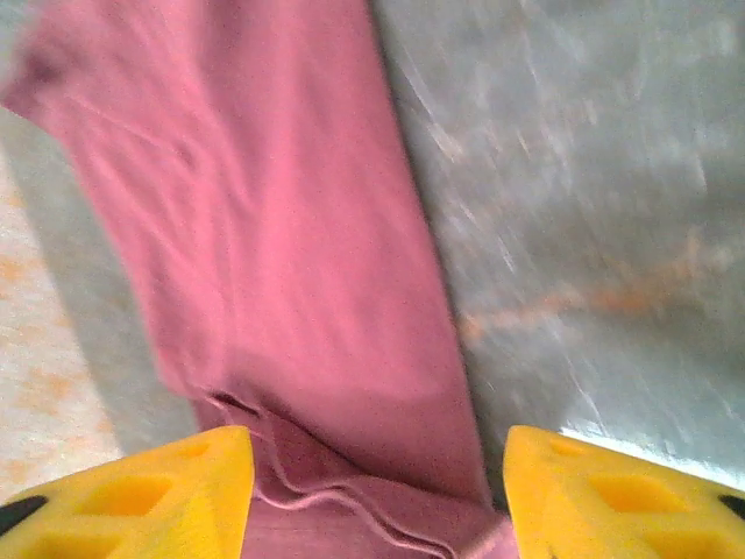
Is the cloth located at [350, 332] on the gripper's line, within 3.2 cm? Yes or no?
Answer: Yes
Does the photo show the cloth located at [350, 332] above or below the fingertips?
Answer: Above.
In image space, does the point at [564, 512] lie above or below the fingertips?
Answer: Below.
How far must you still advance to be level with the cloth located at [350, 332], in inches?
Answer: 2.5 in.
